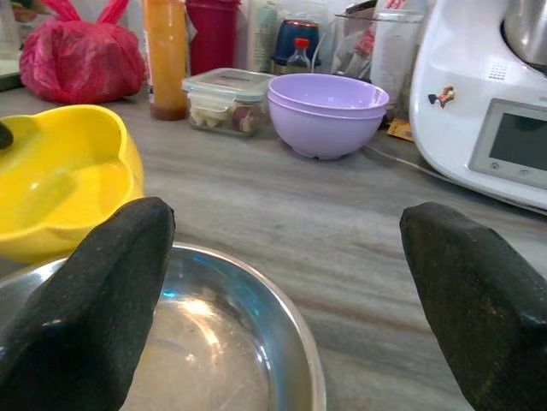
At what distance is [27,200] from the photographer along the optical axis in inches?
9.18

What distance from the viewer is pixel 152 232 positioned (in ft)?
0.270

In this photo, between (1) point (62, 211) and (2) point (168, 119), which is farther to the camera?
(2) point (168, 119)

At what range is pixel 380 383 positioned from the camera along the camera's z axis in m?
0.170

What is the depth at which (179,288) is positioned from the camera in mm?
188

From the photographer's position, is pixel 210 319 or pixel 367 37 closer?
pixel 210 319

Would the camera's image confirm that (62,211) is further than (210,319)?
Yes

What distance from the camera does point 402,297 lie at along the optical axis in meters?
0.223

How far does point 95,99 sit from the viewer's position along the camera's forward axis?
50.0cm

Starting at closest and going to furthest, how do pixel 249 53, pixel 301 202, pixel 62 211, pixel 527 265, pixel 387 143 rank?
pixel 527 265 < pixel 62 211 < pixel 301 202 < pixel 387 143 < pixel 249 53

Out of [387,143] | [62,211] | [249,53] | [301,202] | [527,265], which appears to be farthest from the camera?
[249,53]

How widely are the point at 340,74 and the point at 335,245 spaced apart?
39.1 centimetres

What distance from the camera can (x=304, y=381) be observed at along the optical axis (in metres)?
0.138

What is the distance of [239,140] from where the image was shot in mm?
442

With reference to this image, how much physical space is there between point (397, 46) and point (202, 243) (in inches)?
17.49

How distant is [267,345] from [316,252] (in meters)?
0.107

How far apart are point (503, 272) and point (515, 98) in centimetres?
37.1

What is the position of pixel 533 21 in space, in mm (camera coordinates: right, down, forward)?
(270, -183, 355)

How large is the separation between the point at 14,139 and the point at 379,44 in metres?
0.486

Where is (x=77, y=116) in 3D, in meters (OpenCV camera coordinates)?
(-0.133, -0.058, 0.237)

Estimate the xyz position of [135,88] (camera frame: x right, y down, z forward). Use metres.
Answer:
(-0.211, -0.173, 0.537)

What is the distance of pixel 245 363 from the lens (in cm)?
15.8

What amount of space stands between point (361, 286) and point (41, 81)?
1.647 feet
